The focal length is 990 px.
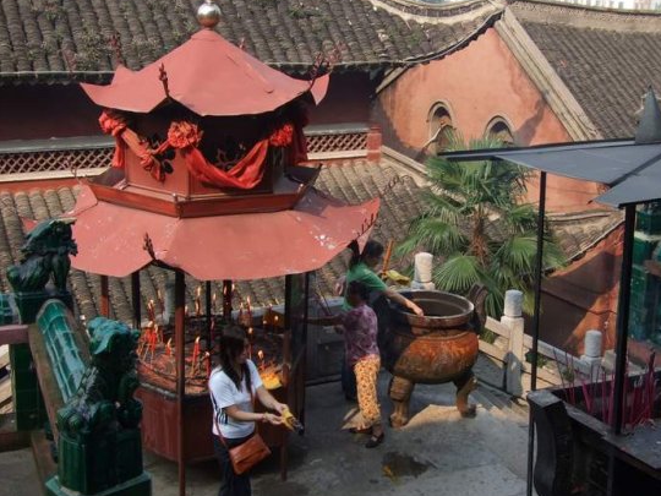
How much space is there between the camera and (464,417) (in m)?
8.60

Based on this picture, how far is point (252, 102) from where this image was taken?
723 centimetres

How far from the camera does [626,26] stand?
27362 millimetres

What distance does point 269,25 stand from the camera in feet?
54.5

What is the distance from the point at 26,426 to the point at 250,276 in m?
1.84

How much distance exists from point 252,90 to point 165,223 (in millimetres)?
1186

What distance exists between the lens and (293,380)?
305 inches

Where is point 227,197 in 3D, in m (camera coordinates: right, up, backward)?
(-0.75, 0.36, -7.22)

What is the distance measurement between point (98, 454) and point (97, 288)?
1017 centimetres

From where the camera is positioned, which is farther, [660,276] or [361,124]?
[361,124]

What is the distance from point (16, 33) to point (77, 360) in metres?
11.0

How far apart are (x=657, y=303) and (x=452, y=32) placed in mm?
8648

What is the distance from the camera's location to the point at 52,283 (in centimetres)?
686

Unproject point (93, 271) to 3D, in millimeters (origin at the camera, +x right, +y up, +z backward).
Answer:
(-1675, -165, -7122)

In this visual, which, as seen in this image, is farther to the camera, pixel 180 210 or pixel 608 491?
pixel 180 210

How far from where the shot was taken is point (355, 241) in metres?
7.73

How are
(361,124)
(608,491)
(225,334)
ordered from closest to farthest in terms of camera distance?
1. (608,491)
2. (225,334)
3. (361,124)

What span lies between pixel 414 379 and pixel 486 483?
1.19 metres

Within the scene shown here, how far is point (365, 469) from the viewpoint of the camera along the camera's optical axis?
7.61 metres

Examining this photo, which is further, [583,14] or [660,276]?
[583,14]

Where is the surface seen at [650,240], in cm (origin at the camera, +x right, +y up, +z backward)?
(288, 7, -875)

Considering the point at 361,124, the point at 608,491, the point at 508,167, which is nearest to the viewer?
the point at 608,491

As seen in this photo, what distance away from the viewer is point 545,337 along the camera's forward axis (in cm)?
1918
